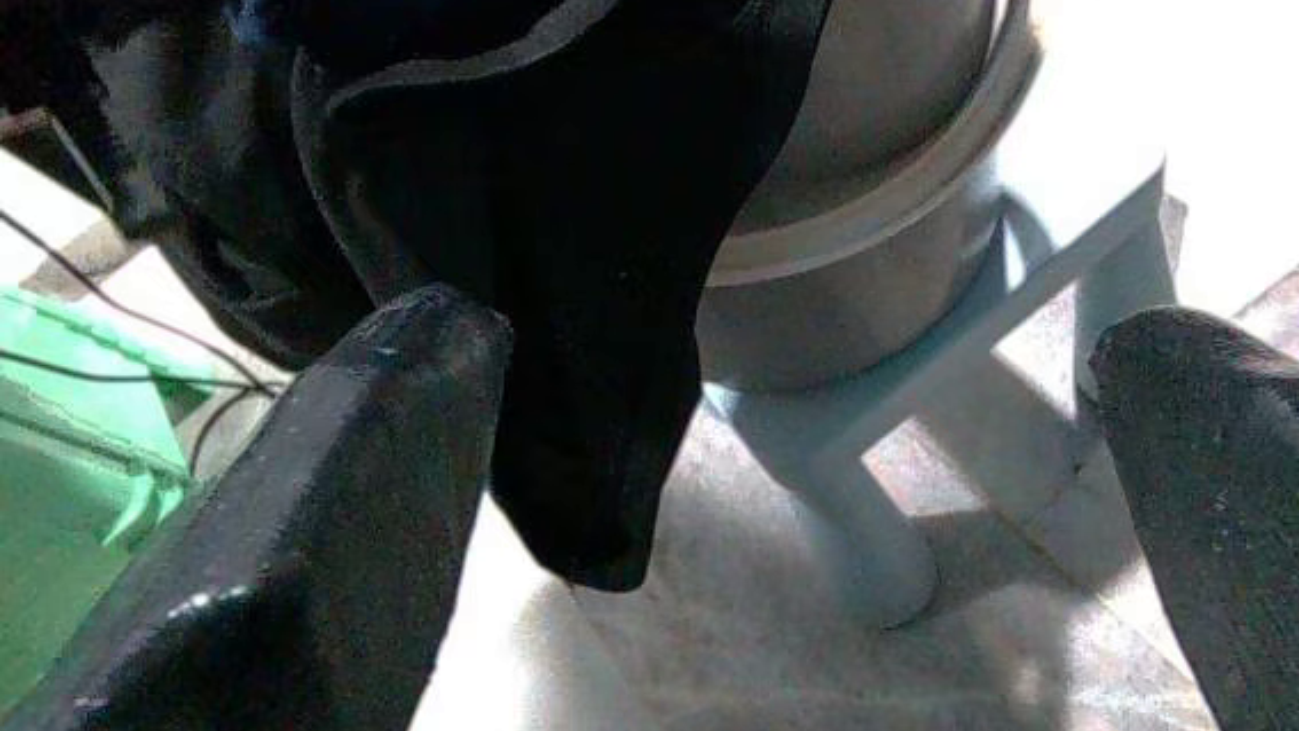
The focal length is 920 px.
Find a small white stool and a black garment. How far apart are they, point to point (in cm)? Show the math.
Small white stool: at (1082, 179), depth ≈ 51.0 cm
Black garment: at (562, 173), depth ≈ 23.8 cm
Offset in the image plane ≈ 24.1 cm
Depth offset = 51.0 - 23.8 = 27.2 cm
Total distance = √(offset in the image plane² + depth offset²) = √(24.1² + 27.2²) = 36.3 cm
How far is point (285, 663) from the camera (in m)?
0.060
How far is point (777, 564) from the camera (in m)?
0.736
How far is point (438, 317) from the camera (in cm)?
9.2
